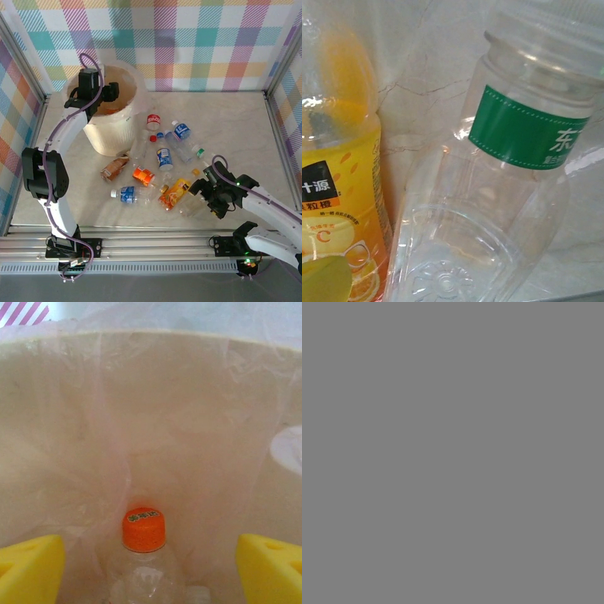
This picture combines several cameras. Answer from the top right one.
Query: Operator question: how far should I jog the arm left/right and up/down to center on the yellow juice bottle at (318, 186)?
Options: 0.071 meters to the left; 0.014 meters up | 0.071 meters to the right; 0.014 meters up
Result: 0.071 meters to the left; 0.014 meters up
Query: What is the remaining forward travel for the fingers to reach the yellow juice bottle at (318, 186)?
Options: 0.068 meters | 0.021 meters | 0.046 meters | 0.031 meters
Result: 0.031 meters
